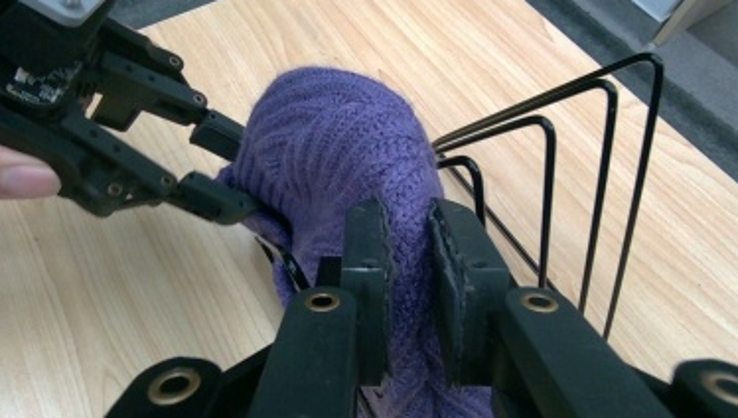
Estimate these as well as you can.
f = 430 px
### Measure the straight-line distance from the rack near (585, 139) to the spot at pixel (117, 93). (in cm) A rough figure will do. Spell it out.
thirty-four centimetres

### Checking: how far is the rack near (585, 139) from my camera right now (cm)? A rough figure will do. Spell it out.
thirty-six centimetres

### what is distance of the spot at pixel (117, 93) to the camera
(in cm) A rough figure will do. Spell it out.
twenty-one centimetres

### Give the depth of the spot at pixel (375, 310) relative to the camera. (in cm) A rough figure will do. Spell it out.
eight centimetres

### What's the z-distance of the spot at pixel (727, 40) from the camera (cm)? A rough figure will do. Spell it out.
one hundred twenty-four centimetres

### Give the depth of the spot at pixel (654, 235) relative to the camera. (in cm) A rough figure will do. Spell it out.
thirty-two centimetres

### What's the additional depth of the spot at pixel (411, 91) compared with the spot at pixel (667, 275) (cm)? A rough figure will do. Spell it out.
seven centimetres

